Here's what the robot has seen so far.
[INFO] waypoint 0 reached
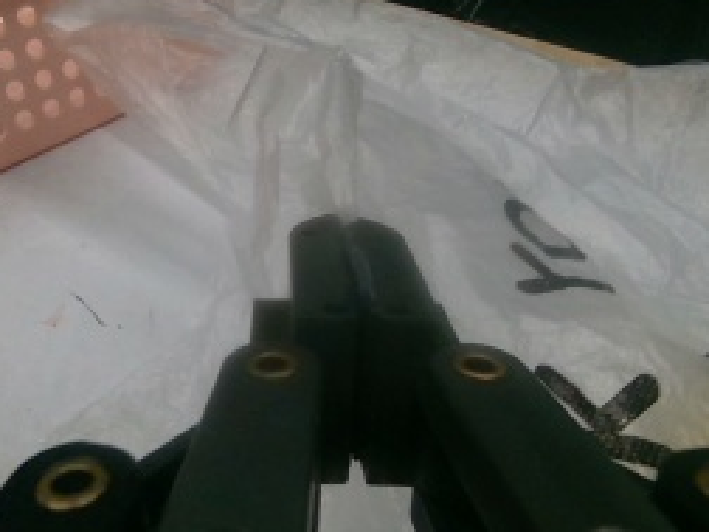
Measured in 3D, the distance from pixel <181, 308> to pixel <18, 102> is 13.9 centimeters.
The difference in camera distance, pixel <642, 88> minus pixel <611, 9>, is -133.4 centimeters.
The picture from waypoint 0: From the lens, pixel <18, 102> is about 26.7 centimeters away.
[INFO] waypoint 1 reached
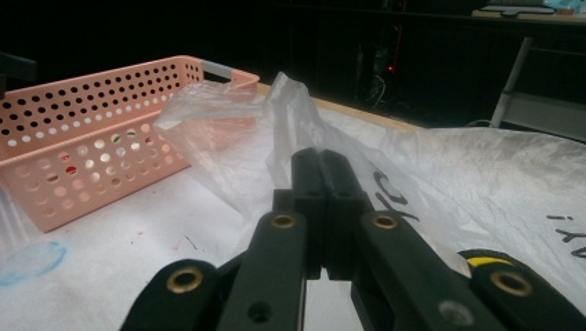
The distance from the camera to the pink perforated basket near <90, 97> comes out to 43.9 centimeters.
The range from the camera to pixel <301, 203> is 7.8 centimeters.
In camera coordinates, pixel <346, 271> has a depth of 7.9 centimeters.
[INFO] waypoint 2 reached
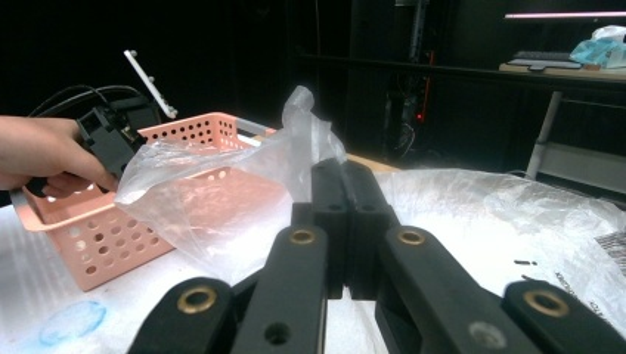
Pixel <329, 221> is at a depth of 8.2 centimeters.
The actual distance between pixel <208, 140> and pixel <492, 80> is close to 82.8 centimeters.
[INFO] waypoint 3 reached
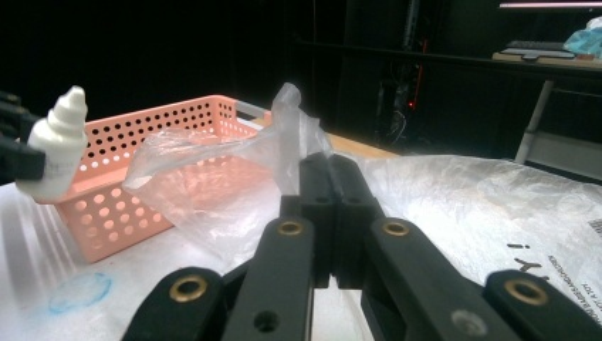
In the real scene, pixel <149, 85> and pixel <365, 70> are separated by 105.3 centimeters, point to point.
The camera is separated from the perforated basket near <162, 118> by 50.1 centimeters.
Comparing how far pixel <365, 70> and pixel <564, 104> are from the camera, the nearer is pixel <564, 104>.
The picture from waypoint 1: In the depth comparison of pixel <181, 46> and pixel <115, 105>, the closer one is pixel <115, 105>.
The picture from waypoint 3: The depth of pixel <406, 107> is 196.4 centimeters.
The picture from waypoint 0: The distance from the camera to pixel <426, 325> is 7.8 centimeters.
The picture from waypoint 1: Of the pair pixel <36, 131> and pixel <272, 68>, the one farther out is pixel <272, 68>.
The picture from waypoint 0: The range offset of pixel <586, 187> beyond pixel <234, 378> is 19.4 centimeters.
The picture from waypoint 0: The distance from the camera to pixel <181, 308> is 21.9 centimeters.
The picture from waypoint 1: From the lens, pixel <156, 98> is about 50.3 centimeters away.
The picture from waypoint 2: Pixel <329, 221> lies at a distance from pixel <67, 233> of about 28.8 centimeters.
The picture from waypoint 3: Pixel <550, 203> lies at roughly 34.6 centimeters from the camera.
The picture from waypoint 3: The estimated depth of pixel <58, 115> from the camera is 20.1 centimeters.
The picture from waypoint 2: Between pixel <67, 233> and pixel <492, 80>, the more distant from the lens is pixel <492, 80>.
